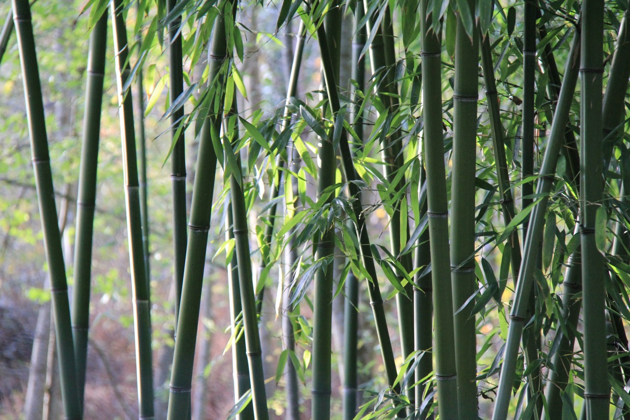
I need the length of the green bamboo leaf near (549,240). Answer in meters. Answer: roughly 0.12 m
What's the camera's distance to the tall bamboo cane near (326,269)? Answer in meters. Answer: roughly 1.86 m
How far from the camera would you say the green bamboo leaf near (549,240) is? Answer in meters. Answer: roughly 1.67 m
